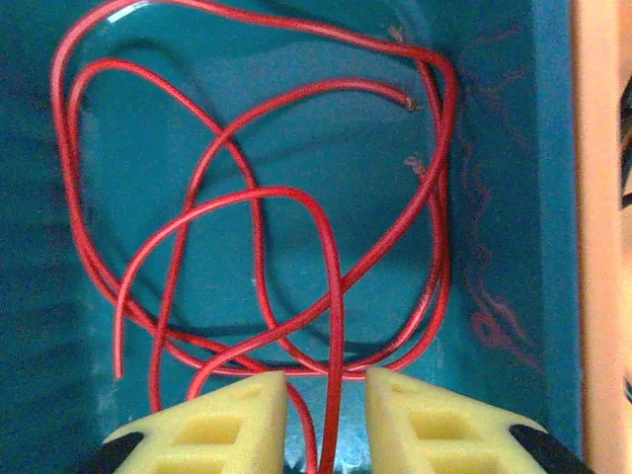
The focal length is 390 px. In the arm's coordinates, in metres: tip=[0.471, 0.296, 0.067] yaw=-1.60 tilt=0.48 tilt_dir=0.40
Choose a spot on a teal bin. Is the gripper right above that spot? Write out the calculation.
Teal bin: at (341, 147)
Spot straight below the gripper: (352, 339)
Gap right in the picture ≈ -0.002 m
Gap up in the picture ≈ 0.068 m
Picture right, in the arm's axes = (cos(yaw), sin(yaw)) = (cos(-1.60), sin(-1.60)) = (-0.029, -1.000)
Picture up, in the arm's axes = (-sin(yaw), cos(yaw)) = (1.000, -0.029)
Move = gap right × picture right + gap up × picture up = -0.002 × (-0.029, -1.000) + 0.068 × (1.000, -0.029) = (0.068, 0.000) m
New position = tip + move = (0.471, 0.296) + (0.068, 0.000) = (0.539, 0.296) m
Length of the move = √(0.068² + 0.000²) = 0.068 m
Lined up (within 0.02 m)? 0.068 ≥ 0.02, so no
